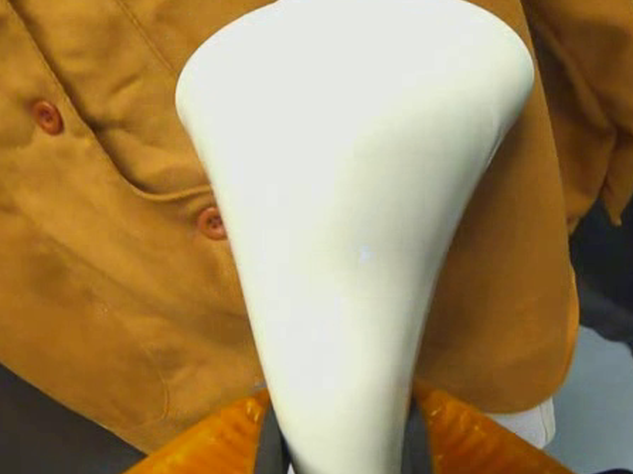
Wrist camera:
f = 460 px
> Which is the more distant of pixel <380, 401> and pixel <48, 345>?
pixel <48, 345>
> Which is the more distant of pixel <565, 64> and pixel <477, 355>?
pixel <477, 355>
> Which is the more distant of pixel <552, 324> and pixel <123, 386>?
pixel <123, 386>
> Say the depth of pixel <463, 466>. (Unit: mm)
94
> Give me the direct distance from pixel <463, 466> to pixel <123, 386>. (Unit: mm)
226
> how far pixel <552, 324> from pixel <48, 345>
(Unit: mm)
276
